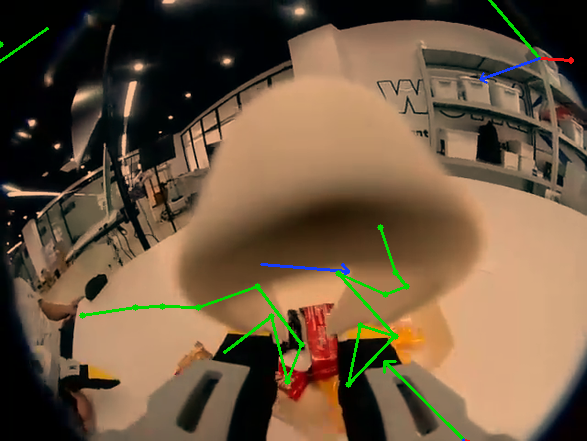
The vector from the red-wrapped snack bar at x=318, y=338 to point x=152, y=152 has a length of 8.7 ft.
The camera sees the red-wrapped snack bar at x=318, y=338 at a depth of 0.5 ft.
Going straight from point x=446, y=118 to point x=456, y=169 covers 2.1 ft.
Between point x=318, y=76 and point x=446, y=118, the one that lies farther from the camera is point x=318, y=76.
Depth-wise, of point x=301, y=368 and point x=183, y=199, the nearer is point x=301, y=368.
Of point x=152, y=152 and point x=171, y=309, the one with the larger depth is point x=152, y=152.
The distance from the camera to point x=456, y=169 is 5.0 ft.
